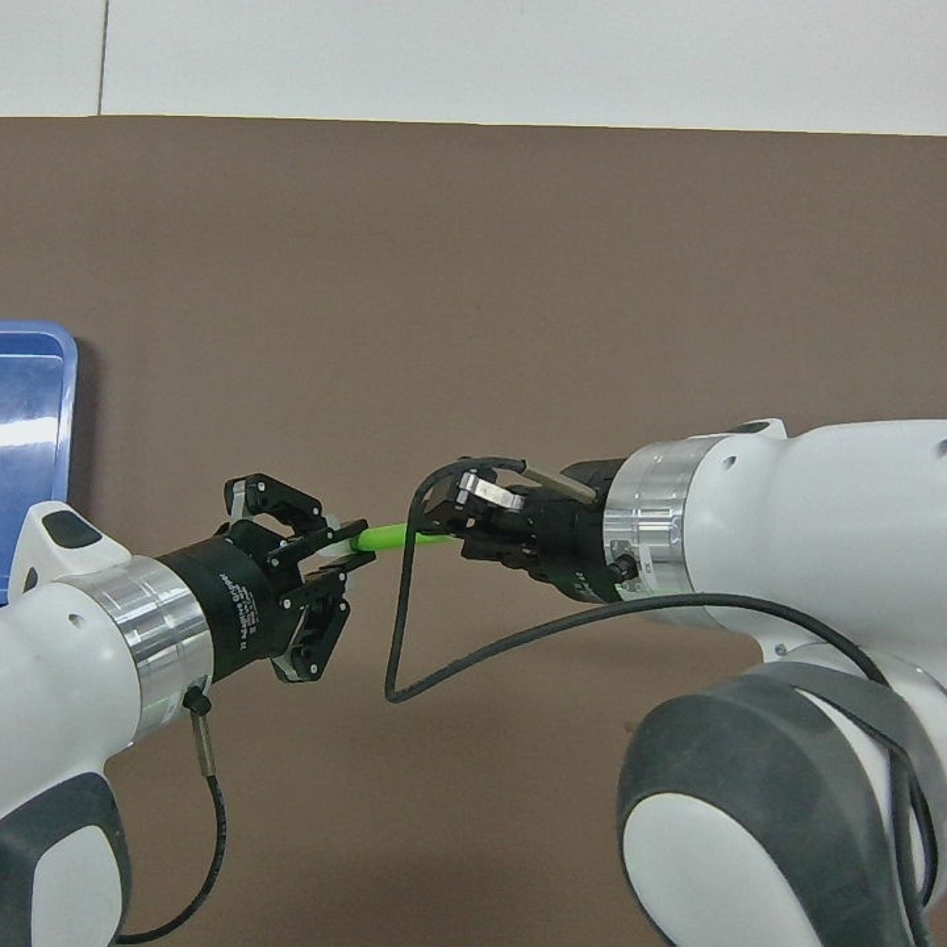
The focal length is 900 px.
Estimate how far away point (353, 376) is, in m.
0.895
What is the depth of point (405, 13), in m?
0.956
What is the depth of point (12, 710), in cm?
36.4
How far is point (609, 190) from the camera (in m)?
0.929
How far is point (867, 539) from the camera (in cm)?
32.2
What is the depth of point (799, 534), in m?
0.342
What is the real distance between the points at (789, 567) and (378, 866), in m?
0.616
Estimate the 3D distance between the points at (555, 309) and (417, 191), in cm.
18.9
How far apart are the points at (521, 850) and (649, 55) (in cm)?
80.7
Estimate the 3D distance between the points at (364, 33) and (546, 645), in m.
0.658
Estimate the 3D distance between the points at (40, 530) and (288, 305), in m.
0.477
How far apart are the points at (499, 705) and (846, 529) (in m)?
0.572
